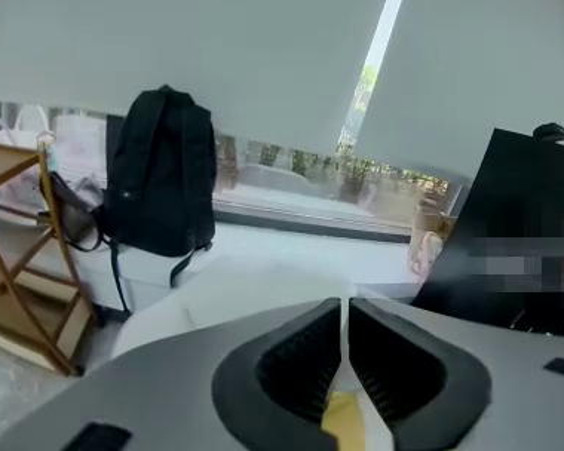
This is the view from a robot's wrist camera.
Which is closer to the camera if you compare point x=302, y=76 and point x=261, y=178? Format: JSON
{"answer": "point x=302, y=76"}
Can you measure point x=364, y=284 to point x=261, y=178? Use metres. Format: JSON
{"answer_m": 0.865}
Please tell me the depth of point x=215, y=73 as seen from the camera. Use metres. Format: JSON
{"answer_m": 0.635}
When you look at this photo, can you tell me which of the two, point x=309, y=190 or point x=364, y=284, is positioned farther away from the camera that took it? Format: JSON
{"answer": "point x=309, y=190"}
Range to point x=490, y=362? Use metres. Format: JSON
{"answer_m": 0.043}
